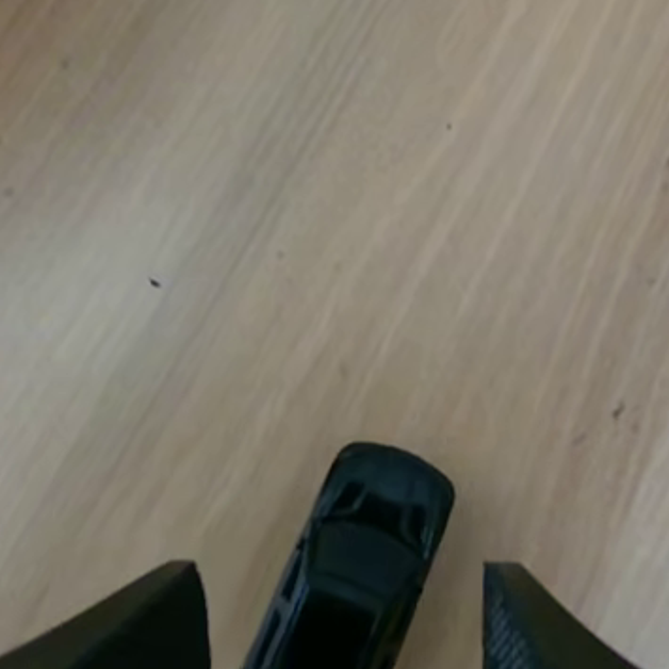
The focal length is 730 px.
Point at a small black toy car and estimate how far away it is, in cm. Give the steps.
Pixel: (343, 609)
Endpoints: (278, 591), (402, 640)
Size in the image = sqrt((402 - 278)^2 + (640 - 591)^2) = 133 px
True size ≈ 2.6 cm
Depth = focal length * true size / size in the image = 730 * 2.6 / 133 = 14.3 cm
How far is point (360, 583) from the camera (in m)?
0.142
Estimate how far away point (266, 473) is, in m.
0.166
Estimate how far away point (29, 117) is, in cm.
17.9
